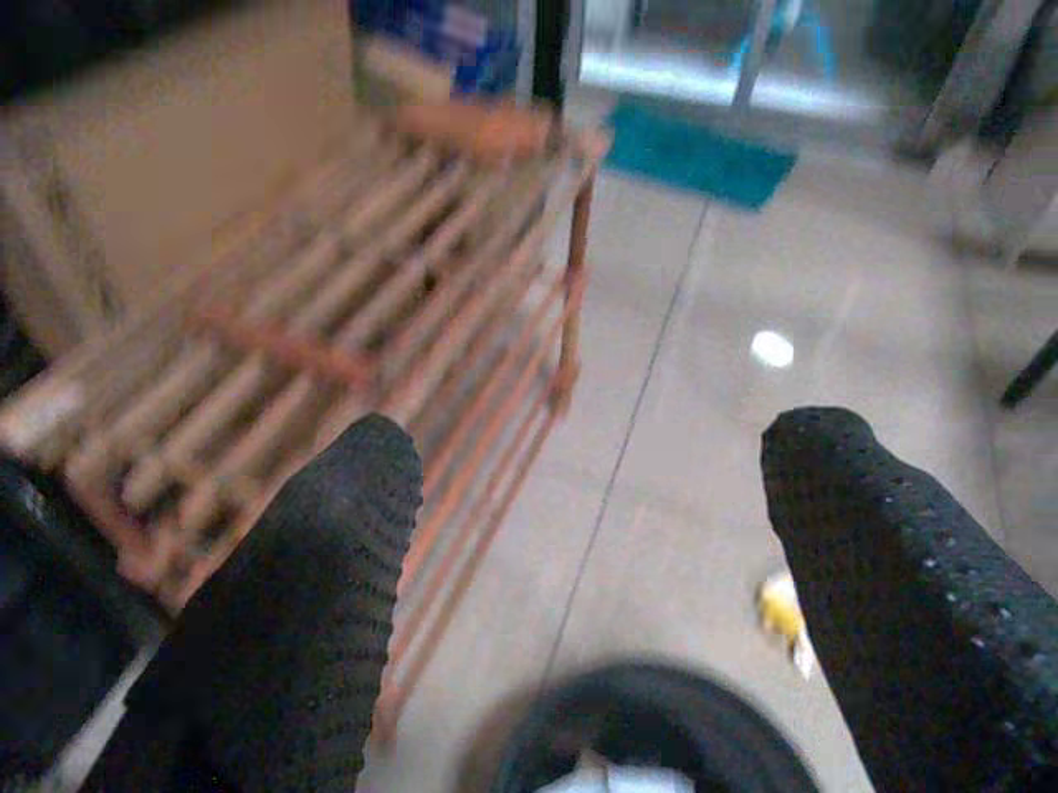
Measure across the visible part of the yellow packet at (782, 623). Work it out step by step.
Real span ≈ 11.4 cm
Edge pixels: (768, 575), (797, 671)
Span in pixels = sqrt((797 - 768)^2 + (671 - 575)^2) = 100 px
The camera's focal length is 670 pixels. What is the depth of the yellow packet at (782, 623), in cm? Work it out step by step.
Depth = focal length * real span / span in pixels = 670 * 11.4 / 100 = 76.4 cm
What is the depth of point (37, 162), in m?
0.437
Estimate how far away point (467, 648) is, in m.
0.771
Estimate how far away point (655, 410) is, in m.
1.002
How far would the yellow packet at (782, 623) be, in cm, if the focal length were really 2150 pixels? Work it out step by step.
Depth = focal length * real span / span in pixels = 2150 * 11.4 / 100 = 245.1 cm
